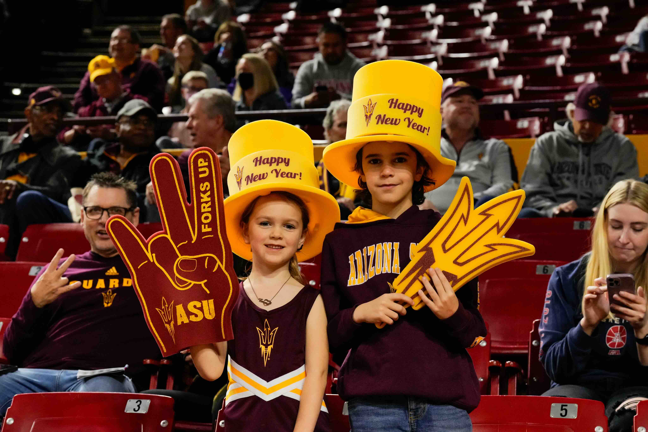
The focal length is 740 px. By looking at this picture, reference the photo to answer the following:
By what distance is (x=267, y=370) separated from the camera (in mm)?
2006

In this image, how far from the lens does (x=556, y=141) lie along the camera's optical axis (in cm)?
471

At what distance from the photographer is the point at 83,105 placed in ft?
23.1

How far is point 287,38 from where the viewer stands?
9.84 metres

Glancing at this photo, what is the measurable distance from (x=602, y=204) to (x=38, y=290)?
84.6 inches

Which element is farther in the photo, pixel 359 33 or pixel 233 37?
pixel 359 33

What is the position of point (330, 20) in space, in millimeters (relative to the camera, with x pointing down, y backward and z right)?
(-2709, -10203, 87)

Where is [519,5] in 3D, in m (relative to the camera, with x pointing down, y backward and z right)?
(-2.65, -9.29, 2.46)

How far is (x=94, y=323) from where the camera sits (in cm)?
297

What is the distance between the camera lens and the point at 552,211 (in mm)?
4363

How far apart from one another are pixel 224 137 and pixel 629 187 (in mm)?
2343

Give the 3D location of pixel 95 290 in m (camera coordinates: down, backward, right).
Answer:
(0.31, -3.06, -0.95)

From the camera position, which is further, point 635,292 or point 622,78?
point 622,78

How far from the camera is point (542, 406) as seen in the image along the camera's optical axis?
2.27 metres

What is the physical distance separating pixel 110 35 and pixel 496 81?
6143 mm

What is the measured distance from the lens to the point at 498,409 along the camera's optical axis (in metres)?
2.29

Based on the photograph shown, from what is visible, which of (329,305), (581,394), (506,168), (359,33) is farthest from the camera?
(359,33)

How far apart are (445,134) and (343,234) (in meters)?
2.86

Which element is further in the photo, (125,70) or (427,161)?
(125,70)

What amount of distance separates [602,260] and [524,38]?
6.46 m

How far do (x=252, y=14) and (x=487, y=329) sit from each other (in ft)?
29.5

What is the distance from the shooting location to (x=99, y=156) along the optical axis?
492 centimetres

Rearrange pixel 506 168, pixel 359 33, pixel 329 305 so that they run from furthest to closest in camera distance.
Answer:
1. pixel 359 33
2. pixel 506 168
3. pixel 329 305
